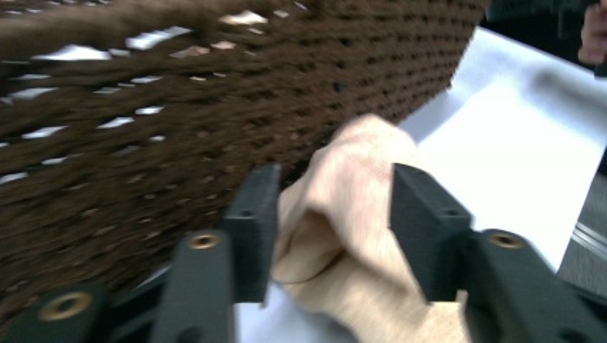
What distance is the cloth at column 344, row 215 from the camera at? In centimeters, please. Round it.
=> I'd say 14 centimeters.
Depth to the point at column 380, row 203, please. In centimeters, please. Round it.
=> I'd estimate 14 centimeters.
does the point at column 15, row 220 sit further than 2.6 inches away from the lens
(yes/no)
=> yes
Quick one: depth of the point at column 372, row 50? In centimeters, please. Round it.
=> It's roughly 17 centimeters from the lens.
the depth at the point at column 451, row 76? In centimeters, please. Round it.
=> It's roughly 31 centimeters from the lens.
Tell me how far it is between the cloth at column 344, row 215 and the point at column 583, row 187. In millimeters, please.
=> That's roughly 222 millimeters.
